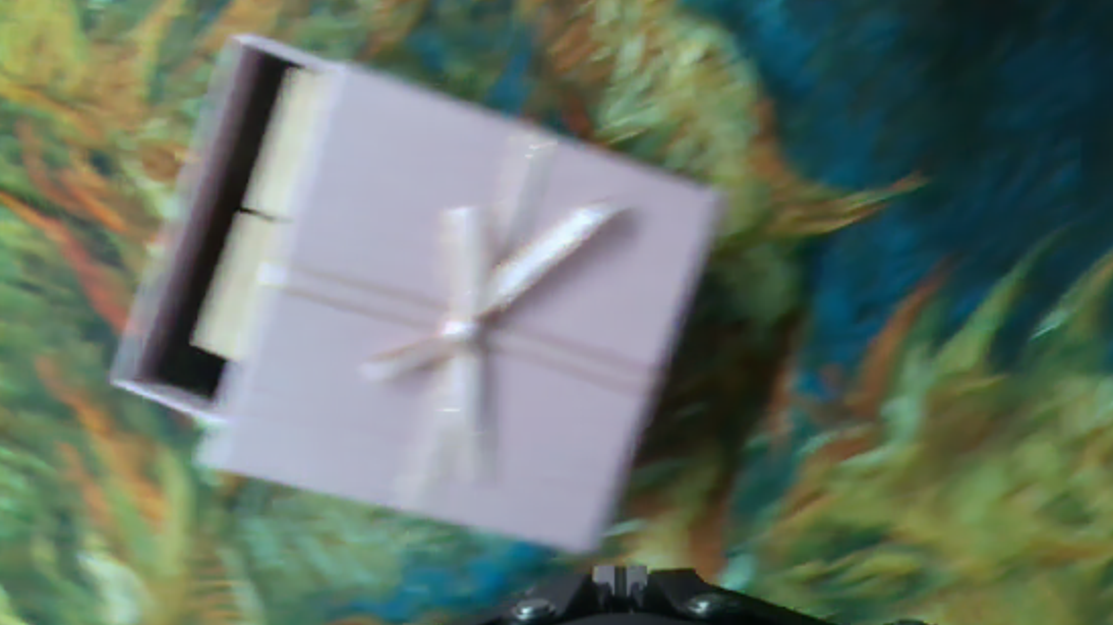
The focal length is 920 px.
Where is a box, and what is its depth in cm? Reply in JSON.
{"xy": [420, 196], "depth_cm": 33.1}
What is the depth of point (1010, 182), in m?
0.397
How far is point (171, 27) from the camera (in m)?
0.430
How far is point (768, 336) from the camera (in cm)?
41.1
